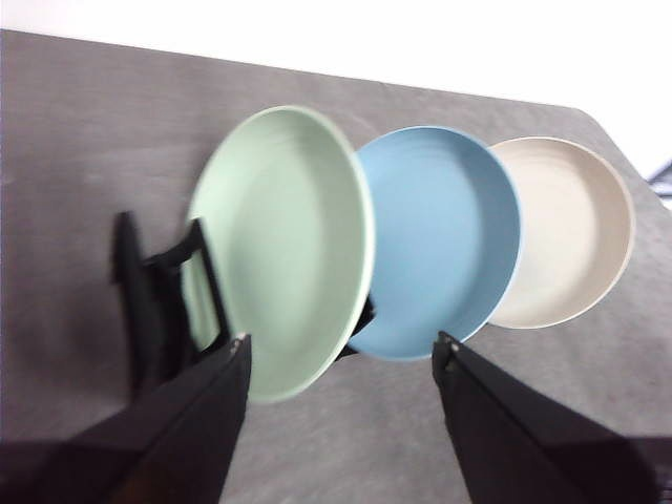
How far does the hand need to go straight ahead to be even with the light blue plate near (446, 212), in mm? 269 millimeters
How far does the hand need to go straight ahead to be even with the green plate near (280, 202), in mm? 229 millimeters
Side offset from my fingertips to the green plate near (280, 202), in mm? Left: 47 millimeters
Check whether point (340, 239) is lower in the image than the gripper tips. No
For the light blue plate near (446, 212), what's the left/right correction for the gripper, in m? Right: 0.085 meters
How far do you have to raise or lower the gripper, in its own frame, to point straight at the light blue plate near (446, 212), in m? Down: 0.036 meters
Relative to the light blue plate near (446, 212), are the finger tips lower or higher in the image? Lower
